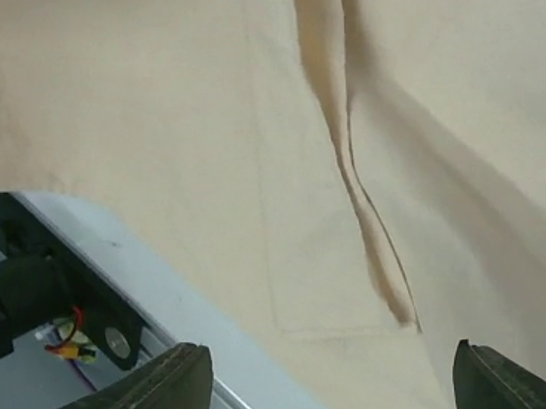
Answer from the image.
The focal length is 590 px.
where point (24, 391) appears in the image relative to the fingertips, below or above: below
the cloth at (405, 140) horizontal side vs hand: right
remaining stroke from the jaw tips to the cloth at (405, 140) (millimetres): 122
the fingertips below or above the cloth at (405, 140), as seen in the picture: below
